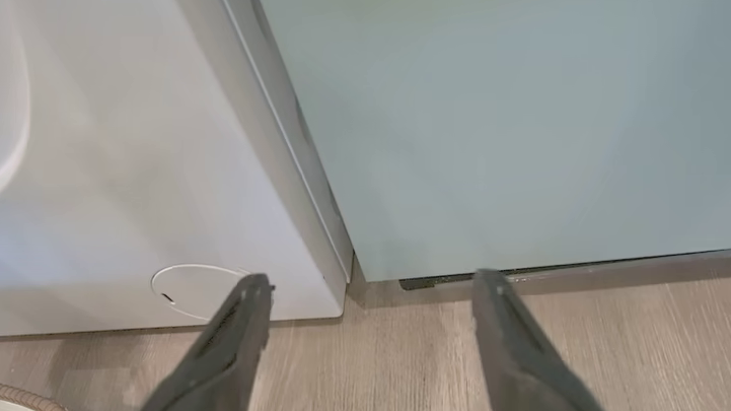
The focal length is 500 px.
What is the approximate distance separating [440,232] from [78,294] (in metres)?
0.35

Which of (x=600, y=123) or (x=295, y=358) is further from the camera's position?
(x=295, y=358)

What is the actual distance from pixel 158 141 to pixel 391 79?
0.492 feet

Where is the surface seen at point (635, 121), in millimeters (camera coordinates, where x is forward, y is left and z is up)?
(291, -160, 50)

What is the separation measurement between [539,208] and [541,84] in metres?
0.11

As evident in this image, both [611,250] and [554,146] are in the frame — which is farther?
[611,250]

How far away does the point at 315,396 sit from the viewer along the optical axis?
47.2 cm

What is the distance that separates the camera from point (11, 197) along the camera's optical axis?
355mm

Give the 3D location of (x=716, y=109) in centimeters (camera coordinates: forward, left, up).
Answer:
(28.2, -20.4, 5.6)

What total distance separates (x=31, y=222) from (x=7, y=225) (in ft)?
0.08

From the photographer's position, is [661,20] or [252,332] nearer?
[252,332]

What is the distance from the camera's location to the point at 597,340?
453mm

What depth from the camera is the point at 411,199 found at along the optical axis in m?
0.35

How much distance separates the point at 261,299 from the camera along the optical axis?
0.09m

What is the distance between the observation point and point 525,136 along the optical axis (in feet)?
0.99

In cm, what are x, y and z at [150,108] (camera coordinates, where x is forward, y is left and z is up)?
(28.4, 12.5, 5.6)

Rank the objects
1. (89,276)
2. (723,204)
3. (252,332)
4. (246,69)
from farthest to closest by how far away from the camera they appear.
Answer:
(89,276) > (723,204) > (246,69) > (252,332)

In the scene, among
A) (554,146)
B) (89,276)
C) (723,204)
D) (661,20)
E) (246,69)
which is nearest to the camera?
(661,20)

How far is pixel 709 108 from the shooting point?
11.12 inches

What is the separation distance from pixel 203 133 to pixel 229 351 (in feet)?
0.79

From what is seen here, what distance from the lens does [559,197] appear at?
34.7cm

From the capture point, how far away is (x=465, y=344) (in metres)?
0.47

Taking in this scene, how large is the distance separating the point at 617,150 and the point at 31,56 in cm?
34.5
